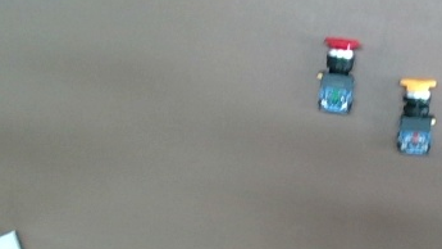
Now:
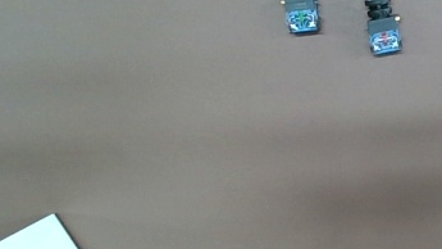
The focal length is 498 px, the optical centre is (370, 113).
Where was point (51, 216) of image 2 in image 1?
[11, 234]
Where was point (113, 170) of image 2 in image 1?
[93, 200]
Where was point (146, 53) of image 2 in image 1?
[162, 89]
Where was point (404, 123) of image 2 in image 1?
[412, 226]
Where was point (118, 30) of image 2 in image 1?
[139, 58]
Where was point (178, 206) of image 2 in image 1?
out of view
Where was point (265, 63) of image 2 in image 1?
[284, 130]
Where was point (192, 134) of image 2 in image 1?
[188, 184]
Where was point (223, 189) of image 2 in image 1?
out of view
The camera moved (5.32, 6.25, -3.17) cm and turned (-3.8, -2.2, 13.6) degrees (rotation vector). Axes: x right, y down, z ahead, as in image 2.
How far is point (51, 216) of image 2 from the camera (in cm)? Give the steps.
Match in image 1: (11, 234)
Lens distortion: too large to triangulate
Depth ~ 62.2 cm
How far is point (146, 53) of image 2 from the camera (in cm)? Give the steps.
Match in image 1: (162, 89)
Lens distortion: small
With the camera's turn undone = (162, 89) rotated by (3.8, 2.2, -13.6) degrees = (180, 104)
Disparity in y = 104 - 53 = 51 px
Pixels from centre = 104 - 113 = -9 px
Depth = (focal length * move down - pixels from centre * move ahead) / disparity = (498 * 6.25 - (-9) * (-3.17)) / 51 = (3112.5 - 28.53) / 51 = 3083.97 / 51 = 60.5 cm
